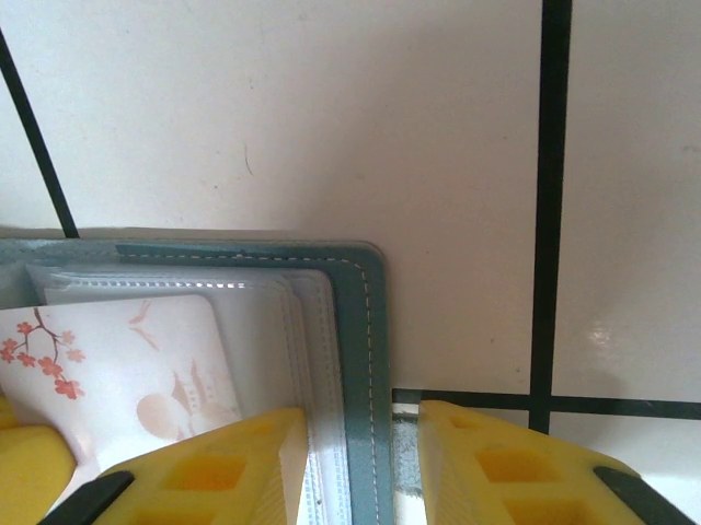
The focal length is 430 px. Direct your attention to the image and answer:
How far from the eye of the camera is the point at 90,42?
0.258ft

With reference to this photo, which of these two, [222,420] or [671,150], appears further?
[222,420]

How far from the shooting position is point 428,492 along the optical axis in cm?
8.3

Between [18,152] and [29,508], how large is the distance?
78mm

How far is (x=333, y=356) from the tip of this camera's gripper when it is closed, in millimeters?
18

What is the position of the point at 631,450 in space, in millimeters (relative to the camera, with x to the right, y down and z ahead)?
(56, 36, 85)

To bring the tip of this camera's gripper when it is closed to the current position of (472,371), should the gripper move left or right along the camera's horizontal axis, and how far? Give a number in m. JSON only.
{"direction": "right", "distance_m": 0.022}

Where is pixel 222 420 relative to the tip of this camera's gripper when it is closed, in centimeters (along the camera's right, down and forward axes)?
(-3.1, 0.0, 0.4)

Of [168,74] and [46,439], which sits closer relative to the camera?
[168,74]

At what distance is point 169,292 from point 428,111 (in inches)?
2.41

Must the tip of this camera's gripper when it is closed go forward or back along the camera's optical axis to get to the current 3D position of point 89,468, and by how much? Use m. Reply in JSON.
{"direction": "forward", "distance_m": 0.019}

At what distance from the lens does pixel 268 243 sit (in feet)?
0.28

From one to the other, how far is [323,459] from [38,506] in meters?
0.07

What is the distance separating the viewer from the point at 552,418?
8.6 cm

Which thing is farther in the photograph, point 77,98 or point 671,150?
point 77,98

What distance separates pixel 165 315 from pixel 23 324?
1.42 inches

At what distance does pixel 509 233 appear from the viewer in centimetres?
7.4

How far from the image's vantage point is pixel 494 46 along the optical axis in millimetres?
64

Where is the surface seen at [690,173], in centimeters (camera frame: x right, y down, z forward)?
(5.1, -1.4, 6.4)

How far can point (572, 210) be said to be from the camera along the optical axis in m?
0.07

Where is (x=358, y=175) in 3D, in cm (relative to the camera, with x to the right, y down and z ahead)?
(0.2, -1.6, 7.6)

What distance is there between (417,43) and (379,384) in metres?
0.06

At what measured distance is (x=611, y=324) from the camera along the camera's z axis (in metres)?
0.08

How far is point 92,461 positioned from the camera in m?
0.11

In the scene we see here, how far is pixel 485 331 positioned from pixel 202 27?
74 mm
